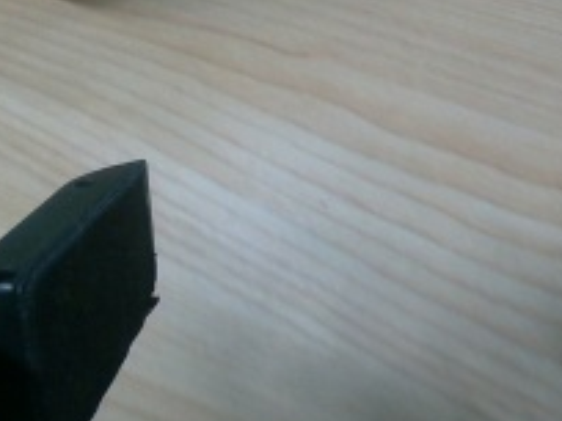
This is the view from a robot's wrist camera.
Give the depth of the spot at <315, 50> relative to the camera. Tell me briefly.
The camera is separated from the spot at <315, 50> by 19.8 centimeters.
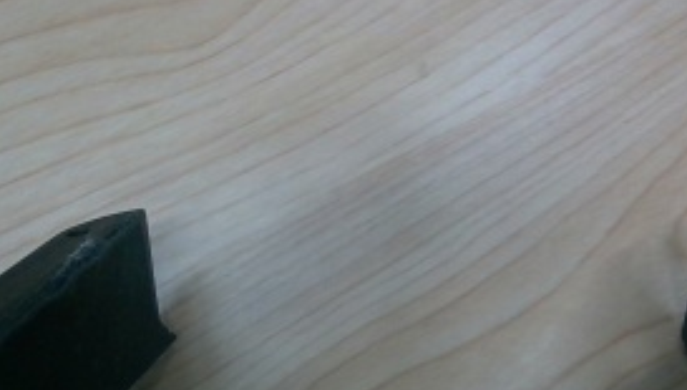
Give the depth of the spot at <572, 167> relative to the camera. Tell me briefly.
The camera is separated from the spot at <572, 167> by 10.7 centimeters.
